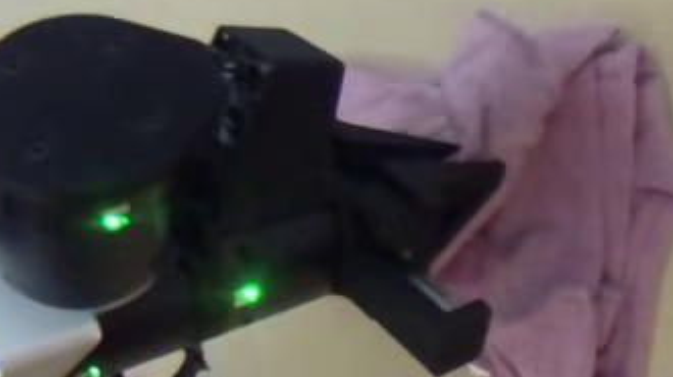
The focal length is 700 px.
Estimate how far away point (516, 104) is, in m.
0.379
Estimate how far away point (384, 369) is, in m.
0.392
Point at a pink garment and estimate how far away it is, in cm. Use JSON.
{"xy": [545, 98], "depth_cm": 37.8}
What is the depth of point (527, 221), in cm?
38.2
